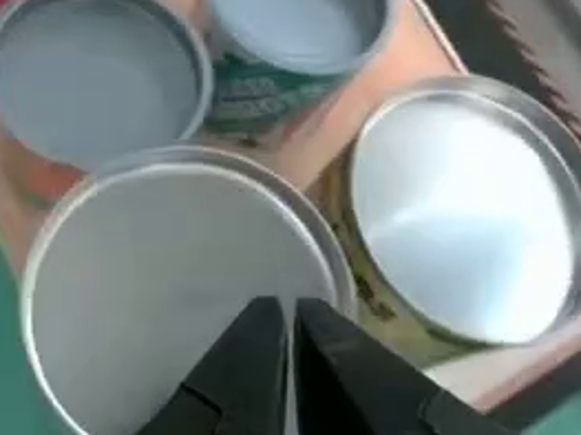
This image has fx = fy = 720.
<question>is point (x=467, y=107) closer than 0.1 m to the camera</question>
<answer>No.</answer>
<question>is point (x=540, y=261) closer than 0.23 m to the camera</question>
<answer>Yes.</answer>
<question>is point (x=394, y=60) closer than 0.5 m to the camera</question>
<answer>Yes.</answer>
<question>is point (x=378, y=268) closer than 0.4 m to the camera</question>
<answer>Yes.</answer>
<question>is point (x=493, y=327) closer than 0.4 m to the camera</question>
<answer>Yes.</answer>
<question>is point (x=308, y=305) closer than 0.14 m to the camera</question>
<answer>Yes.</answer>
